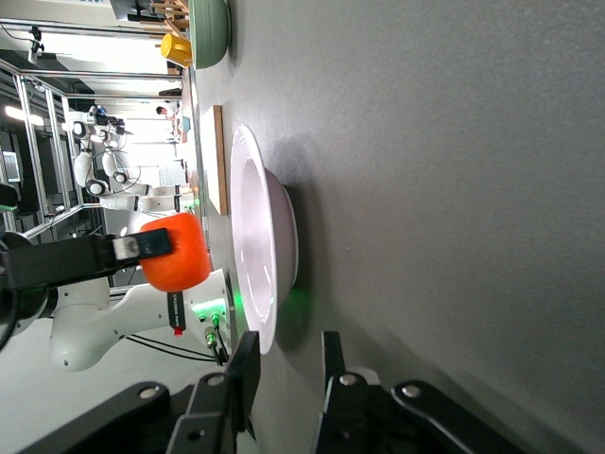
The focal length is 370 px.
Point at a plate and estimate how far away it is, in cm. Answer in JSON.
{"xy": [255, 254], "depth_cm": 41.4}
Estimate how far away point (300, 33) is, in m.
0.269
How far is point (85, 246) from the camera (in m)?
0.337
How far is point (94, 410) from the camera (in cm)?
10.6
